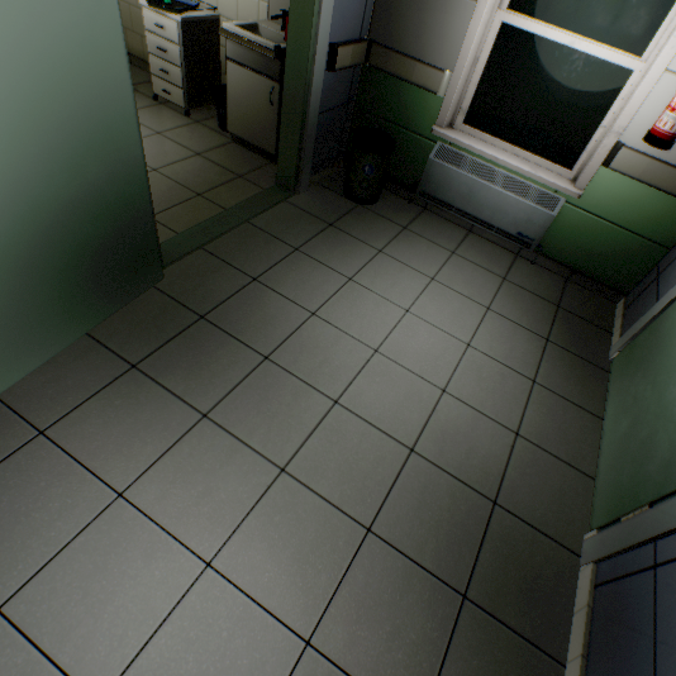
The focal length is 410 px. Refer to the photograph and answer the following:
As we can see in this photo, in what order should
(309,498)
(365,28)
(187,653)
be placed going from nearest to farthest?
(187,653) < (309,498) < (365,28)

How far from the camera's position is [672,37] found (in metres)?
2.47

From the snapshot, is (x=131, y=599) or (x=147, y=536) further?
(x=147, y=536)

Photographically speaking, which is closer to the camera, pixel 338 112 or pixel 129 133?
pixel 129 133

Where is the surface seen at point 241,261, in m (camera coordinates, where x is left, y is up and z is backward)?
(0.70, 0.56, -2.99)

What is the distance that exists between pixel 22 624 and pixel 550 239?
414 cm

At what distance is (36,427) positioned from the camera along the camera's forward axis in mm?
1950

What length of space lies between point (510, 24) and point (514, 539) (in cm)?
350

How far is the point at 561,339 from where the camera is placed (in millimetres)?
3077

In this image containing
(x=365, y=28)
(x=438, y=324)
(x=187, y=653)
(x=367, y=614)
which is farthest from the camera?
(x=365, y=28)

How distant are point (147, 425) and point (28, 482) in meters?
0.49

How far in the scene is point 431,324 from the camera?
2916mm

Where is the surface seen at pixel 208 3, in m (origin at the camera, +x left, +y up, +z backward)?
(1.26, 3.27, -4.05)

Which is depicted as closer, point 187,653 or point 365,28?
point 187,653

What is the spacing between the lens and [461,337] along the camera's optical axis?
2885mm

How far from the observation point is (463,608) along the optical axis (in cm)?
174

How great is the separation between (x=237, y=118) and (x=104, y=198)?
240cm

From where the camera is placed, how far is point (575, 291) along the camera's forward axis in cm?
356

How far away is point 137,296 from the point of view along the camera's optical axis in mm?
2537

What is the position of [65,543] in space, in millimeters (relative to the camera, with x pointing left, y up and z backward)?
(1084, -822, -1664)

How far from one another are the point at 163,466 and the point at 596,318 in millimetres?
3424

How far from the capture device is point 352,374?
2.49 metres

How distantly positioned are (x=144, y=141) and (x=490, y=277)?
134 inches
